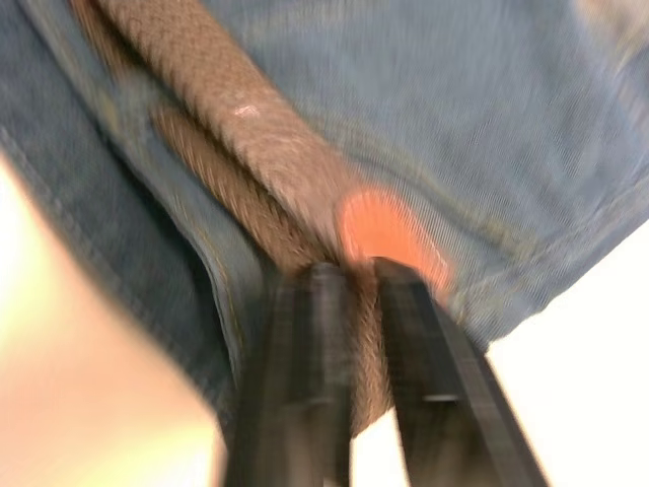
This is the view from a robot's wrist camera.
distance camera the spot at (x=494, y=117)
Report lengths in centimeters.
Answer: 18.7 centimeters
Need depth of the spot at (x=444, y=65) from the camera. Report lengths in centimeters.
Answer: 18.2 centimeters
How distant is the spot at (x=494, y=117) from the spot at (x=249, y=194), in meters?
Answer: 0.137 meters
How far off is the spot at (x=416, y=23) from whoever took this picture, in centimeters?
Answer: 18.1 centimeters
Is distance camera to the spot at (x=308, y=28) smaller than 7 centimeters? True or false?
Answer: false
